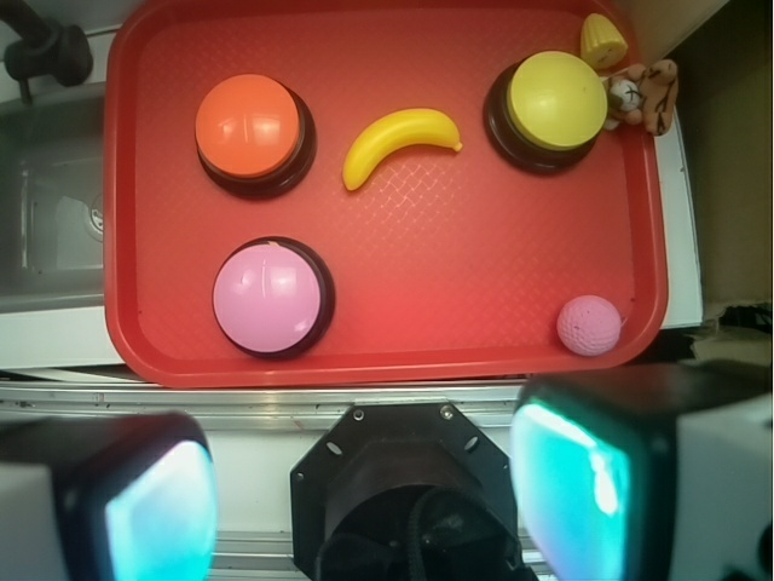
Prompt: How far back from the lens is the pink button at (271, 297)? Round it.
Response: Somewhere near 10 in.

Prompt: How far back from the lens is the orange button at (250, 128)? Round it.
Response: Somewhere near 10 in.

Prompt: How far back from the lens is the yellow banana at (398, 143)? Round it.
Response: Somewhere near 11 in.

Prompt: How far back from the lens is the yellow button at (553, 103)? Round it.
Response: Somewhere near 10 in.

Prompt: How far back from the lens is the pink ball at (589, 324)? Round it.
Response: Somewhere near 10 in.

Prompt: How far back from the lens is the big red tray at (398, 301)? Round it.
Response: Somewhere near 11 in.

